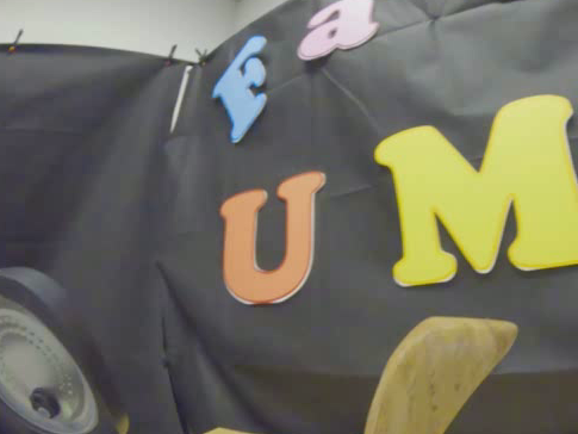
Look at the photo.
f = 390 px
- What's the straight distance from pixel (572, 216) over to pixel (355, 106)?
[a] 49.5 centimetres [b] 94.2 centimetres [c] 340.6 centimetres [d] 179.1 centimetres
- a
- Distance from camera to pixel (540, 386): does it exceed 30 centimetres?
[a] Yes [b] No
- a
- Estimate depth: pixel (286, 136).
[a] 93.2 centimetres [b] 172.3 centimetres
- a
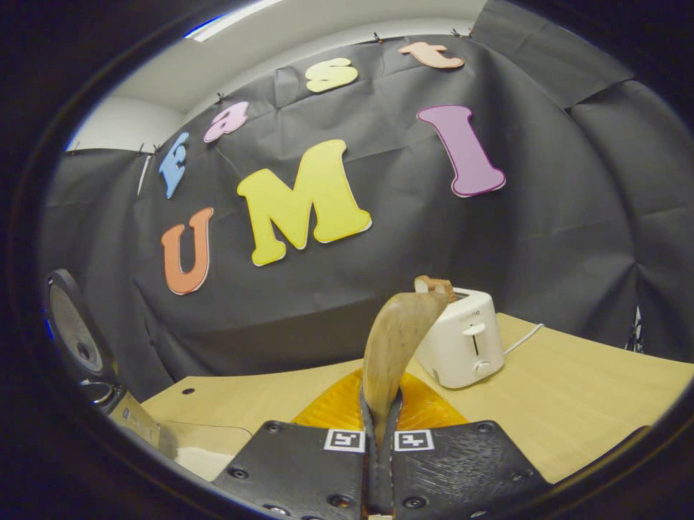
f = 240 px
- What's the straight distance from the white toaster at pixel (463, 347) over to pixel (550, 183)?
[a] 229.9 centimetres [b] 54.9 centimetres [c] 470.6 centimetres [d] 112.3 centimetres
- b
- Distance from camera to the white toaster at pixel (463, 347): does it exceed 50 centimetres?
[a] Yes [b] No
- b
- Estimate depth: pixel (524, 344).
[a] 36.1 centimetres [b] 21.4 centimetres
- a
